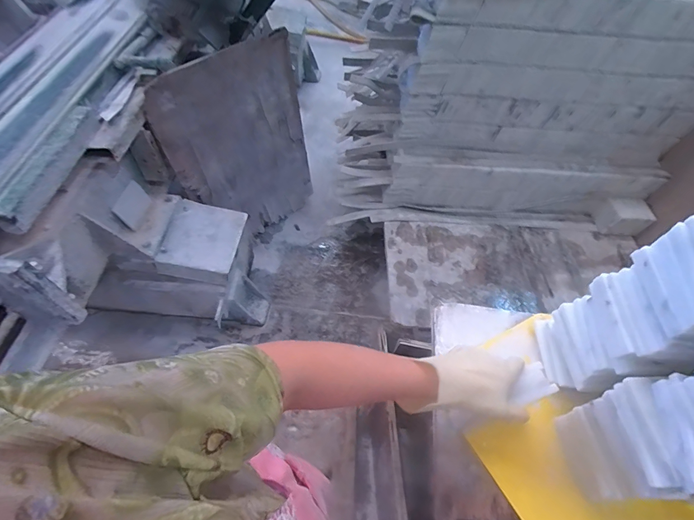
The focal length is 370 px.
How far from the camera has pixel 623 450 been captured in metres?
0.401

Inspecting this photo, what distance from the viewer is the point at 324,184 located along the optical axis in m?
1.987

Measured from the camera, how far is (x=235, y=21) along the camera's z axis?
1170mm

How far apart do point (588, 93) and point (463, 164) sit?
43.5 centimetres

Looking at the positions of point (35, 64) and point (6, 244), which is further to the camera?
point (35, 64)

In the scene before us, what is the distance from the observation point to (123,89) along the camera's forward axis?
108.8 centimetres

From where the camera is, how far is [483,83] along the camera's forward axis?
3.925 ft

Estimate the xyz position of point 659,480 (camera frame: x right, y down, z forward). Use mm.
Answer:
(301, 212, 354)

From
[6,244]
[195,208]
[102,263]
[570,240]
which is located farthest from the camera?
[570,240]

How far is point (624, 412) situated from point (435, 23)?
1085 millimetres

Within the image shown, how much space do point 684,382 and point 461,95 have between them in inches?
43.26

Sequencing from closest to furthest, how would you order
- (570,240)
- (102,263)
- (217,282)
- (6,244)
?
(6,244)
(102,263)
(217,282)
(570,240)

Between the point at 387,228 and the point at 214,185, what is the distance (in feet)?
2.241

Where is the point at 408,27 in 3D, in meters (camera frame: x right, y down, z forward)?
(0.194, -0.729, 1.153)

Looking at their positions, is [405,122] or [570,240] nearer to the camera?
[405,122]

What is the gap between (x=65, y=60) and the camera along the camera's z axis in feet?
3.720

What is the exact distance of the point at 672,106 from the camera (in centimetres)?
122.9

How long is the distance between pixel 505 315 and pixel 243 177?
3.929 feet

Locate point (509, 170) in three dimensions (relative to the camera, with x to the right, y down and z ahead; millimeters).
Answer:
(603, -333, 1363)

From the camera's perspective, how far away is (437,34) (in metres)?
1.075

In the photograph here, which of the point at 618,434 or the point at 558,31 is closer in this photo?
the point at 618,434

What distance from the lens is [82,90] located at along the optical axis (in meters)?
0.992

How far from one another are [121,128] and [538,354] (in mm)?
1155
